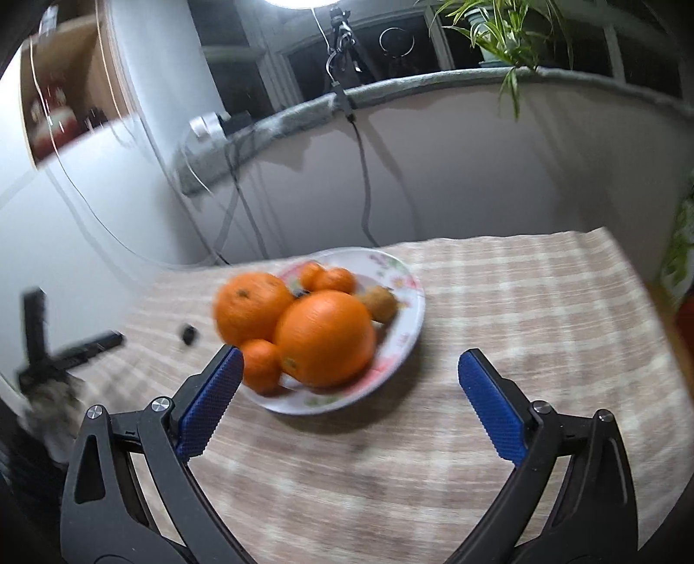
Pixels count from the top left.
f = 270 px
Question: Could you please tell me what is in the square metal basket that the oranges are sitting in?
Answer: The oranges are actually on a round plate with a floral pattern, not in a square metal basket.

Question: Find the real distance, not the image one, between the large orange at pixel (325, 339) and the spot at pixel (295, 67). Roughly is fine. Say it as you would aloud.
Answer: one hundred thirty-one centimetres

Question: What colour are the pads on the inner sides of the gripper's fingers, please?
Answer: Blue

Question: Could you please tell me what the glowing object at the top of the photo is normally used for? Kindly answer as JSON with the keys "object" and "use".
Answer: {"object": "lamp", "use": "lighting up a room"}

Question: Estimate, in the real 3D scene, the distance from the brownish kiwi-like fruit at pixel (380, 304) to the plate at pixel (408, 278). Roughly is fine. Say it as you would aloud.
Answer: four centimetres

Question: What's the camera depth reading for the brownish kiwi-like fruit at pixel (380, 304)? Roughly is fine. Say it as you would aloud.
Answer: twenty-one centimetres

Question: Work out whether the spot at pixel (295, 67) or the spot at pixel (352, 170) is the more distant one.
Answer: the spot at pixel (295, 67)

